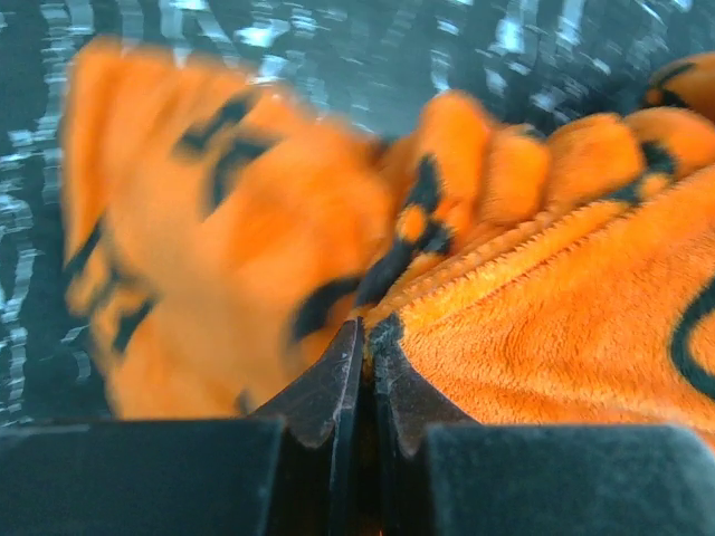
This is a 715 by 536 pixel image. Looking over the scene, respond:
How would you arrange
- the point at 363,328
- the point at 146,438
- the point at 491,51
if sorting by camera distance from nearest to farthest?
the point at 146,438 < the point at 363,328 < the point at 491,51

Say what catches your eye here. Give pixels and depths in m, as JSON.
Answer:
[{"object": "pillowcase", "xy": [580, 335], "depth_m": 0.144}]

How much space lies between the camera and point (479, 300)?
5.59 inches

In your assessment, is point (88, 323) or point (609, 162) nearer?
point (609, 162)

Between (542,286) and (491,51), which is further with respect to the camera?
(491,51)

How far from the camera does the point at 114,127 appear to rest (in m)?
0.217

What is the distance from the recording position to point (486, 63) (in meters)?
0.298

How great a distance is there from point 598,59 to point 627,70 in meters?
0.029

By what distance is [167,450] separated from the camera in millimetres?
33

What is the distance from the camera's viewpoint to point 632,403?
5.54 inches

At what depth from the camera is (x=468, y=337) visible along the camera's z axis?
141 mm

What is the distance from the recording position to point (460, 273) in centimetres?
13.9

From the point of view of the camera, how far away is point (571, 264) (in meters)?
0.145

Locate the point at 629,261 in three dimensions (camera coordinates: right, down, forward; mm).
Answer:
(85, -2, 147)

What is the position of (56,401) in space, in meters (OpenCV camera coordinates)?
(-0.152, 0.068, 0.247)

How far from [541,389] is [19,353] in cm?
23.9

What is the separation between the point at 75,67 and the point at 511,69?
0.244 meters

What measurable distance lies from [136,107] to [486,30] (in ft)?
0.682
